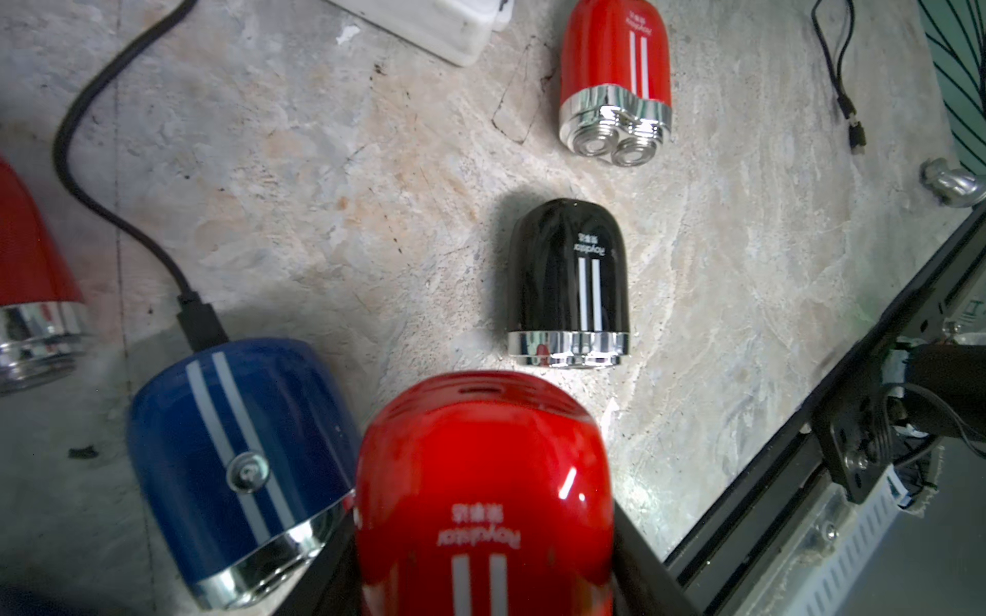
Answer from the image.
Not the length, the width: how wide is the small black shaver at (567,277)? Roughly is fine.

2 inches

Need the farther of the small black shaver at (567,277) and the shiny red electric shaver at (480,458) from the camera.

The small black shaver

